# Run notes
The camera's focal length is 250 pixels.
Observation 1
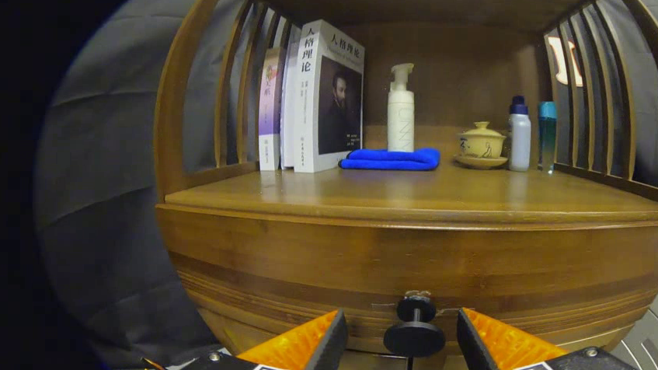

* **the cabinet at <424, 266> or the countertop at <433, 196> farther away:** The countertop.
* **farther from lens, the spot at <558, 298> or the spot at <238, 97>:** The spot at <238, 97>.
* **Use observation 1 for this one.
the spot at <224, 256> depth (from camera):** 20 cm.
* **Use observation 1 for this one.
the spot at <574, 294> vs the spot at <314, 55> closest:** The spot at <574, 294>.
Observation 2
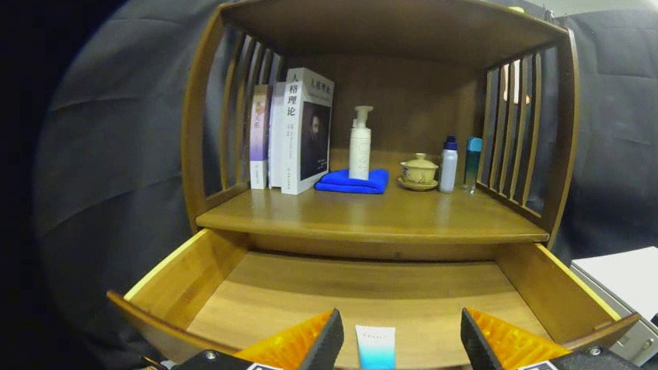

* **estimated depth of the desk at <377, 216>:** 36 cm.
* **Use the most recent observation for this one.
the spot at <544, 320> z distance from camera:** 20 cm.
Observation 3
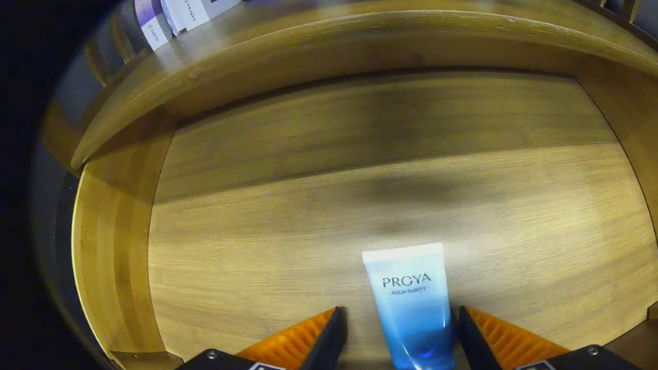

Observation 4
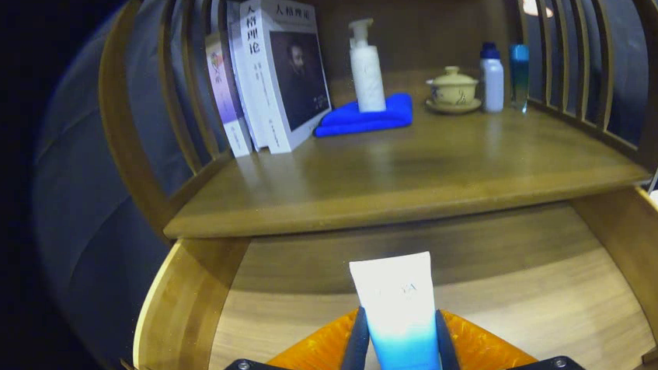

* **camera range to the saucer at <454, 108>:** 33 cm.
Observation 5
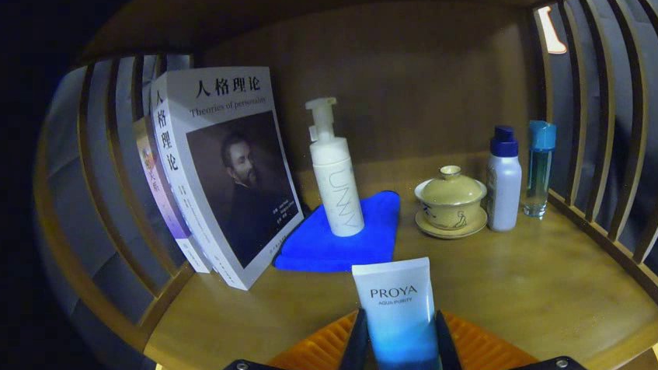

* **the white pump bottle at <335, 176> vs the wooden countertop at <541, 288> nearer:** The wooden countertop.
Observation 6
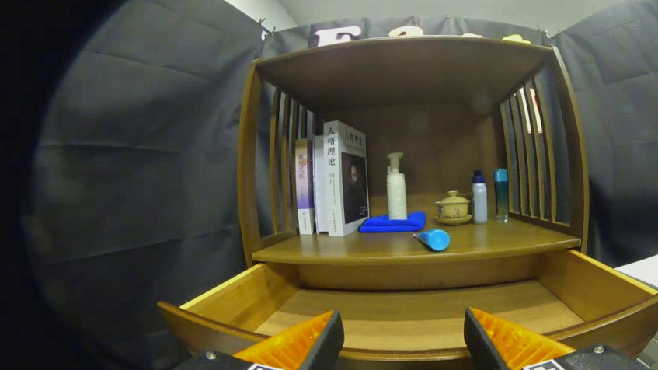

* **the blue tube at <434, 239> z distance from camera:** 33 cm.
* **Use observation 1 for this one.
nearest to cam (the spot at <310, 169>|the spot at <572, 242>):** The spot at <572, 242>.
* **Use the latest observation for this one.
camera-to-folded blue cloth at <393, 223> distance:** 52 cm.
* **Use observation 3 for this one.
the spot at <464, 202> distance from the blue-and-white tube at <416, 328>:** 10 cm.
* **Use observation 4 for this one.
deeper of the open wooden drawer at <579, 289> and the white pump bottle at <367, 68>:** The white pump bottle.
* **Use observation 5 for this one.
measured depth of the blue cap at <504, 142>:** 21 cm.
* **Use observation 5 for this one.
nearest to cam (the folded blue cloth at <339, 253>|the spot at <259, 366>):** The spot at <259, 366>.
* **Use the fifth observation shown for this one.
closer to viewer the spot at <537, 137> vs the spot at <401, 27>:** The spot at <537, 137>.
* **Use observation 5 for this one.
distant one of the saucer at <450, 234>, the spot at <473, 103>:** The spot at <473, 103>.
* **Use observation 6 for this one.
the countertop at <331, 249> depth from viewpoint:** 41 cm.
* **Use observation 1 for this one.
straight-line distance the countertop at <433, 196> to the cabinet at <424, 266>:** 7 cm.
